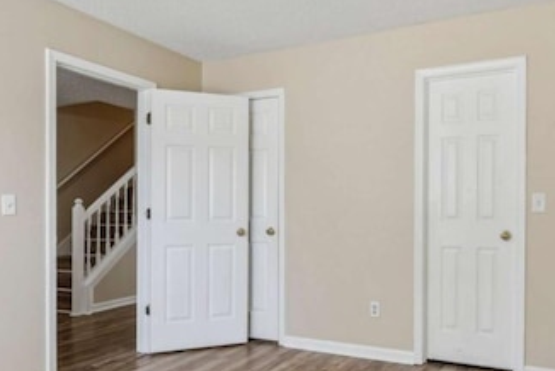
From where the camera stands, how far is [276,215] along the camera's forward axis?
12.8 ft

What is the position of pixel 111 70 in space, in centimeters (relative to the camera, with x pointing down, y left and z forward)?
(-79, 115, 348)

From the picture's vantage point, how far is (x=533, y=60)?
2.92 m

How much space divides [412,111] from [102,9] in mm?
2194

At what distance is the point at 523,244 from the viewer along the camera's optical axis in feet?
9.35

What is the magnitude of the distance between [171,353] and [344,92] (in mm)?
2441

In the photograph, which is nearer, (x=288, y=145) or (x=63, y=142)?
(x=288, y=145)

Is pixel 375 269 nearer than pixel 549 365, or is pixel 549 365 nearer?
pixel 549 365

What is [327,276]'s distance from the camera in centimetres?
360

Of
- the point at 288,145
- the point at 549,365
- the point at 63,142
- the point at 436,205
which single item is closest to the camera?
the point at 549,365

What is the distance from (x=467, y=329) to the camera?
309 cm

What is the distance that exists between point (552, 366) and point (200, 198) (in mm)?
2786

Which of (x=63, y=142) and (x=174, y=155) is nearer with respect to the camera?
(x=174, y=155)

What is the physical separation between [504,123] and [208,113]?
7.34 feet

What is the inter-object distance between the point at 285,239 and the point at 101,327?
2.12 meters

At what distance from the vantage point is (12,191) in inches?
111

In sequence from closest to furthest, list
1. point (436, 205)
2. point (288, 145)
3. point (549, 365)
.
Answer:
point (549, 365)
point (436, 205)
point (288, 145)

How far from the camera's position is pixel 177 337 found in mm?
3619

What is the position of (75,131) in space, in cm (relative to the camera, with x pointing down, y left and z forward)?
(-77, 301, 742)

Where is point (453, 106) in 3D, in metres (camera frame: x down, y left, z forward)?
(-0.55, -1.27, 3.26)

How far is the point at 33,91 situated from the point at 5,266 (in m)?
1.04

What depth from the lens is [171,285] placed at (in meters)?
3.65

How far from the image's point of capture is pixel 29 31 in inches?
117
